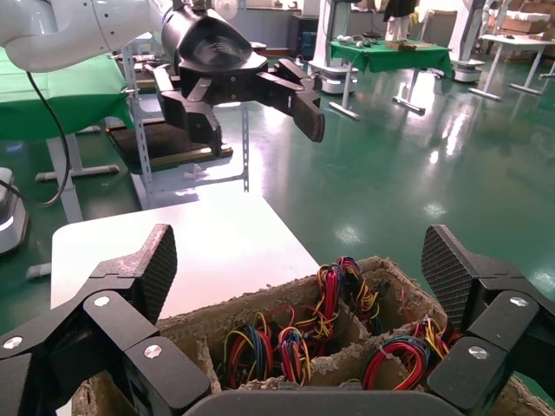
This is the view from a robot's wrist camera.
Range to the spot at pixel (141, 149)? I need it in centimetres.
149 cm

How far away does the spot at pixel (412, 170) sit from the point where this was shot? I need it in centimetres.
285 cm

What's the range from the camera to the white table near (191, 235)? I need it in centimetres.
96 cm

